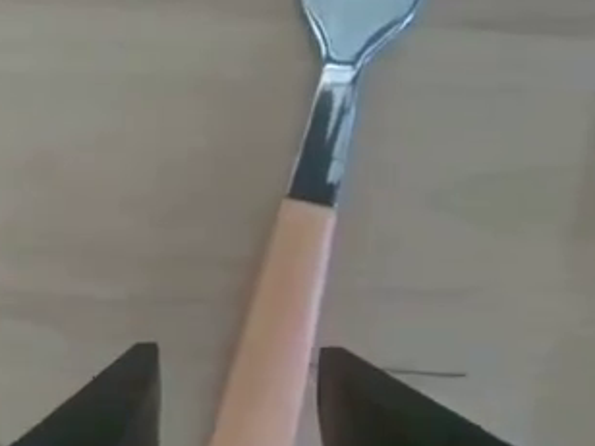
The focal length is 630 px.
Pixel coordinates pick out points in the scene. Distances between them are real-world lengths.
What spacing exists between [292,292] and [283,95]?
0.040m

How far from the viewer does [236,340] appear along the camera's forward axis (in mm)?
137

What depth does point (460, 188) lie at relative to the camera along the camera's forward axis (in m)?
0.135

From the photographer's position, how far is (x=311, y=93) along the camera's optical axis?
0.128 meters

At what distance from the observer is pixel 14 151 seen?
4.84 inches

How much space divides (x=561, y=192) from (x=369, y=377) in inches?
2.81

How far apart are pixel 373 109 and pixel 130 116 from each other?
49 mm

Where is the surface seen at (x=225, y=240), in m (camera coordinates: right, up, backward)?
(-0.016, -0.004, -0.132)

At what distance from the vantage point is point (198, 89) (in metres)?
0.125

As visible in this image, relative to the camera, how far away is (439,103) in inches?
5.17

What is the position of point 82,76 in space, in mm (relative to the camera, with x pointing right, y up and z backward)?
(-43, 29, -122)

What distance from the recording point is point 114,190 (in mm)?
127

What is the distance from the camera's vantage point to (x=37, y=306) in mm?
130

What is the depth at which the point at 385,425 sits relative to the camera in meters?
0.077

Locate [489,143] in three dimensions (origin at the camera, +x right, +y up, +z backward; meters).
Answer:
(0.037, 0.016, -0.134)

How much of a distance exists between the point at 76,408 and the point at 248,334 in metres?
0.062

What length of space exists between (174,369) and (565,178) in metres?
0.090

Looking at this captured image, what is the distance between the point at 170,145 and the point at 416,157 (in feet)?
0.162
